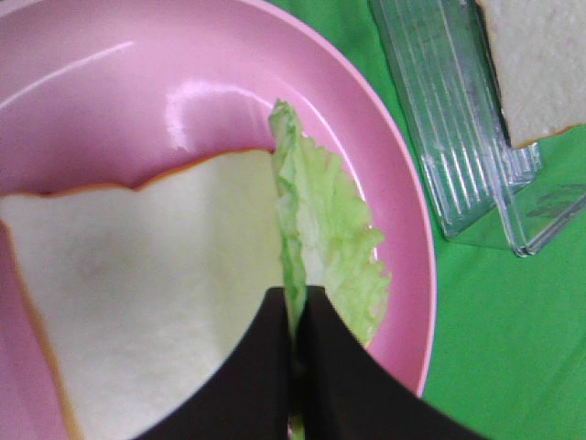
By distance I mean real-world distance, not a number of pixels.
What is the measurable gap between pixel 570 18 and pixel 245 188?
233 millimetres

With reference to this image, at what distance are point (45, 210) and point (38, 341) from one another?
0.037 m

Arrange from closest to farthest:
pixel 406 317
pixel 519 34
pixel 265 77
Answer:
pixel 265 77
pixel 406 317
pixel 519 34

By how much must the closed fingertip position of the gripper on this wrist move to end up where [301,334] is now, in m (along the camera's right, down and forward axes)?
(0.002, -0.002, -0.021)

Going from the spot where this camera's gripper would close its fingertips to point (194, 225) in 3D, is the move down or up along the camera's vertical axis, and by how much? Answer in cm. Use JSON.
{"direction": "up", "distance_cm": 2.3}

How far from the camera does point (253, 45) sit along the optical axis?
176 millimetres

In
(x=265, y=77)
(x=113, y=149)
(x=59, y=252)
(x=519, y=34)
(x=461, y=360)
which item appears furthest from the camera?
(x=519, y=34)

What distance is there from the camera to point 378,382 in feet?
0.244

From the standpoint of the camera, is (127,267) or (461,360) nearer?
(127,267)

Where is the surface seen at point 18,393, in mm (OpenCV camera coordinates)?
(-80, 57, 134)

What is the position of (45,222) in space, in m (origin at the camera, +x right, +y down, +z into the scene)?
(-0.067, 0.006, 0.124)

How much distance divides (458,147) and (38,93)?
0.228 m

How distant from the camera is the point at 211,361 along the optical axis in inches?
5.84

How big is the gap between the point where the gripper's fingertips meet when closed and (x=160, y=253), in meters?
0.047

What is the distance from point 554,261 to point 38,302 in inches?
13.46

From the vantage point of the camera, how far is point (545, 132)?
29.3cm

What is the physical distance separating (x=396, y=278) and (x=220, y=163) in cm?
10.7

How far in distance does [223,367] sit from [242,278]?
76mm

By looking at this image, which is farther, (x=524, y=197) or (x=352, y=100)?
(x=524, y=197)

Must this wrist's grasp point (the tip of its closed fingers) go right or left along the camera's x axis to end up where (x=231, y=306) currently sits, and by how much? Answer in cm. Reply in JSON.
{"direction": "left", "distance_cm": 2.0}

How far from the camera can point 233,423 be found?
6.3 cm

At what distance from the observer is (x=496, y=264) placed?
0.296 meters

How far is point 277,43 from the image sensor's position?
0.176 metres

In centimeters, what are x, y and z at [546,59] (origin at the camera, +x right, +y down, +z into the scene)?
(15.8, -8.7, 28.2)

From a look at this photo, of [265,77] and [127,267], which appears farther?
[265,77]

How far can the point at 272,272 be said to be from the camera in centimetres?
16.4

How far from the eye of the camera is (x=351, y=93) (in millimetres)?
193
